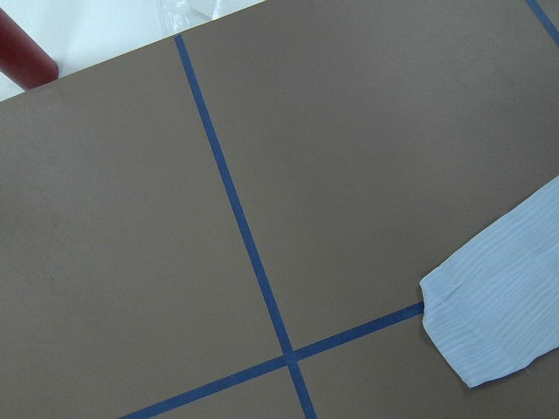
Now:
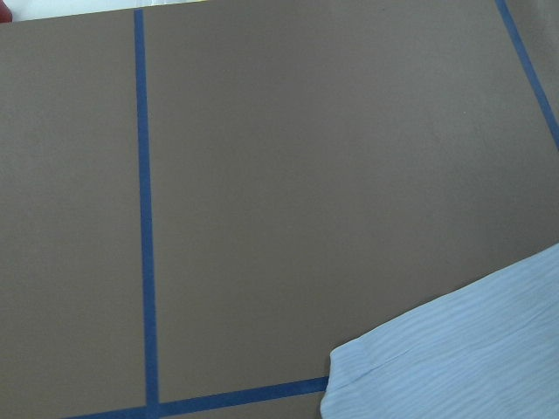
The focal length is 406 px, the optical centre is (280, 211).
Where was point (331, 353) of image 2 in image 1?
[420, 282]
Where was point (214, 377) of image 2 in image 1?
[331, 322]
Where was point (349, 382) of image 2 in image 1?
[441, 302]
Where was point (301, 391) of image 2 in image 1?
[404, 317]
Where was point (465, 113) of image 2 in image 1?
[484, 57]
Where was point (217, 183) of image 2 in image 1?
[288, 168]
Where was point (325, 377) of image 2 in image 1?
[420, 302]
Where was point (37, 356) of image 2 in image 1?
[186, 337]
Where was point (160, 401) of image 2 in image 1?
[293, 349]
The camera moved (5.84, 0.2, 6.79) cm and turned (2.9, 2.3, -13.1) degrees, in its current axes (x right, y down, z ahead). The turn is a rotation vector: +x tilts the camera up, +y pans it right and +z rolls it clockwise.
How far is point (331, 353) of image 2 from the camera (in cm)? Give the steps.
In image 1: (420, 282)
Lens distortion: small
Without the rotation = (420, 282) rotated by (-2.9, -2.3, 13.1) degrees = (382, 330)
Parallax in x = 382 - 331 = 51 px
Pixels from centre = 382 - 280 = 102 px
Depth = (focal length * move right - pixels from centre * move ahead) / parallax = (406 * 5.84 - 102 * 6.79) / 51 = (2371.04 - 692.58) / 51 = 1678.46 / 51 = 32.9 cm
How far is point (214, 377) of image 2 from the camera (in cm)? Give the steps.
In image 1: (331, 322)
Lens distortion: small
Without the rotation = (331, 322) rotated by (-2.9, -2.3, 13.1) degrees = (286, 351)
Parallax in x = 286 - 214 = 72 px
Pixels from centre = 286 - 280 = 6 px
Depth = (focal length * move right - pixels from centre * move ahead) / parallax = (406 * 5.84 - 6 * 6.79) / 72 = (2371.04 - 40.74) / 72 = 2330.3 / 72 = 32.4 cm
